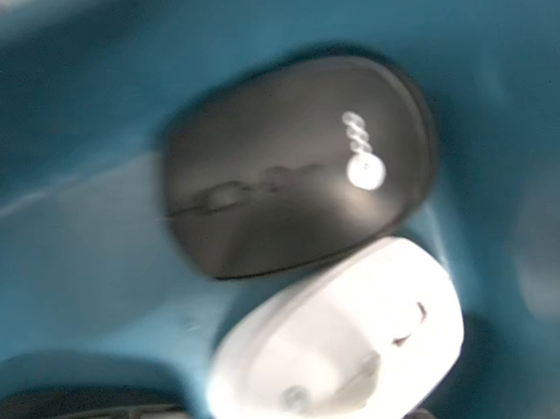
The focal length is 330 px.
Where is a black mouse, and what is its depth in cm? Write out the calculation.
Location: (300, 161)
Opposite edges: (165, 200), (434, 129)
Size in the image = sqrt((434 - 165)**2 + (200 - 129)**2) = 278 px
True size ~ 9.4 cm
Depth = focal length * true size / size in the image = 330 * 9.4 / 278 = 11.2 cm
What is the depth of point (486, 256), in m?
0.125
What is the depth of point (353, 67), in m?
0.105
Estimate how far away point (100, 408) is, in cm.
12.8
